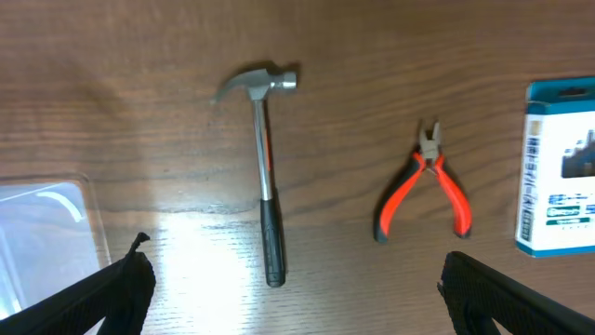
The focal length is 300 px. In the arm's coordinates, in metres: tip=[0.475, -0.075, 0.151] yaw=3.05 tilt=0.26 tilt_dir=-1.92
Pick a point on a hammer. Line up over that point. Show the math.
Hammer: at (258, 82)
Where the gripper would land: (282, 174)
Error right in the picture ≈ -0.018 m
Error up in the picture ≈ 0.073 m
Picture right, in the arm's axes = (cos(yaw), sin(yaw)) = (cos(3.05), sin(3.05)) = (-0.996, 0.091)
Picture up, in the arm's axes = (-sin(yaw), cos(yaw)) = (-0.091, -0.996)
Move = error right · picture right + error up · picture up = -0.018 · (-0.996, 0.091) + 0.073 · (-0.091, -0.996) = (0.011, -0.074) m
New position = tip + move = (0.475, -0.075) + (0.011, -0.074) = (0.486, -0.149) m
Length of the move = √(0.011² + (-0.074)²) = 0.075 m
Already lined up (within 0.02 m)? 0.075 ≥ 0.02, so no
